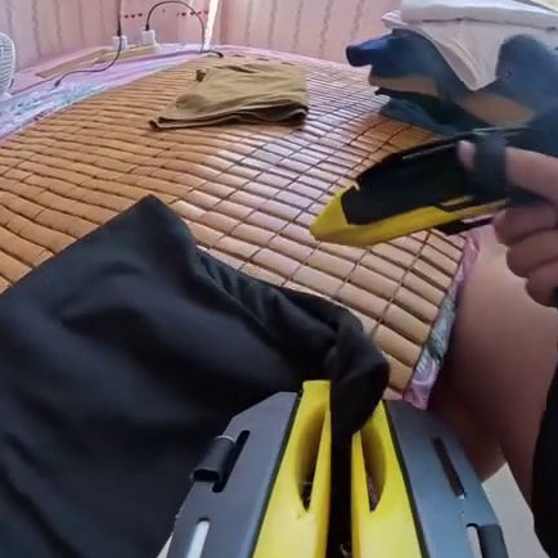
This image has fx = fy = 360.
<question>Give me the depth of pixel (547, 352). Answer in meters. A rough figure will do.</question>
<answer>Approximately 0.21 m.</answer>
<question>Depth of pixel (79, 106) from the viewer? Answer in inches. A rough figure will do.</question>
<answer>Roughly 27 in from the viewpoint.</answer>
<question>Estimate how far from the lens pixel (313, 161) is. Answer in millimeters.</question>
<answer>It's roughly 444 mm from the lens.</answer>
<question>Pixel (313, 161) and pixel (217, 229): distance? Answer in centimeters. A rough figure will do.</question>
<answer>I get 17 cm.</answer>
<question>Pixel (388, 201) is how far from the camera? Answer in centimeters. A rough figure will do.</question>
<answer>Around 16 cm.</answer>
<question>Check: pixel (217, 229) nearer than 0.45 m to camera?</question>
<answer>Yes</answer>
